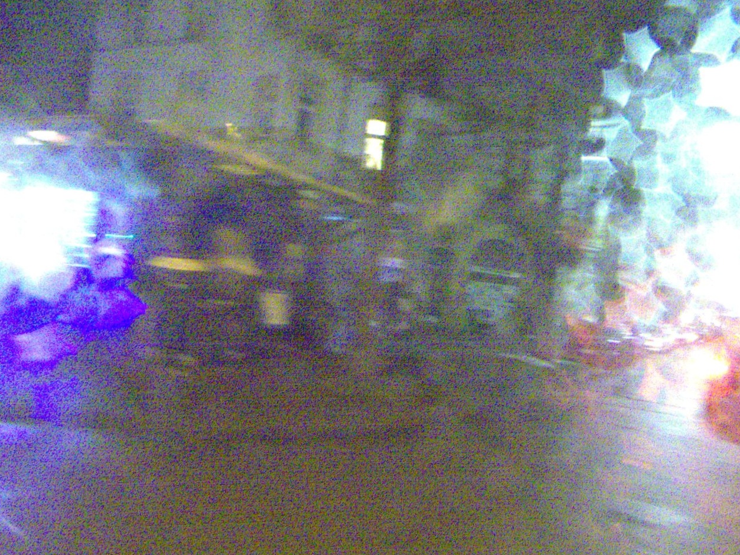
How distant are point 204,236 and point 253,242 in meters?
1.03

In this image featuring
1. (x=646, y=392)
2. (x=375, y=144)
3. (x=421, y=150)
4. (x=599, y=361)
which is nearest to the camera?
(x=421, y=150)

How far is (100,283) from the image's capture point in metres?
8.28

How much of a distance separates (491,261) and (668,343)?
946cm

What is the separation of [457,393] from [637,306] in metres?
43.9

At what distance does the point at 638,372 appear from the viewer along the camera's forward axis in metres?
16.9

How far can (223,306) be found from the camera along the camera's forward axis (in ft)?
24.9

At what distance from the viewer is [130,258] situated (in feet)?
26.1

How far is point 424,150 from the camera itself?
744 cm

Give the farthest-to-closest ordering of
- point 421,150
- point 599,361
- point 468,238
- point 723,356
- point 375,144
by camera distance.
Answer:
point 468,238 > point 599,361 > point 723,356 > point 375,144 > point 421,150

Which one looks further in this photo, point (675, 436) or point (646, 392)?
point (646, 392)

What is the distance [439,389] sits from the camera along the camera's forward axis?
317 inches

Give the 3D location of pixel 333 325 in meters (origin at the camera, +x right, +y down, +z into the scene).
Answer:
(-0.64, 0.83, 10.67)

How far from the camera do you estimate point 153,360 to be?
308 inches

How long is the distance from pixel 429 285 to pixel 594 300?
13.9 m

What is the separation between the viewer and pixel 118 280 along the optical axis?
27.0 ft

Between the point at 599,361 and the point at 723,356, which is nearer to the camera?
the point at 723,356

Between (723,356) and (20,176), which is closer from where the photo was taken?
(20,176)

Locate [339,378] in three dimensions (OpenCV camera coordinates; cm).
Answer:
(-38, 126, 761)

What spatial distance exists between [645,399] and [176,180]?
9.43m

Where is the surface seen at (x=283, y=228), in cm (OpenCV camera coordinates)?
(-141, -78, 1005)

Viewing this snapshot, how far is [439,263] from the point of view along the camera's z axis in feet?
78.6

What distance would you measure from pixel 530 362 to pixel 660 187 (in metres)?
5.02
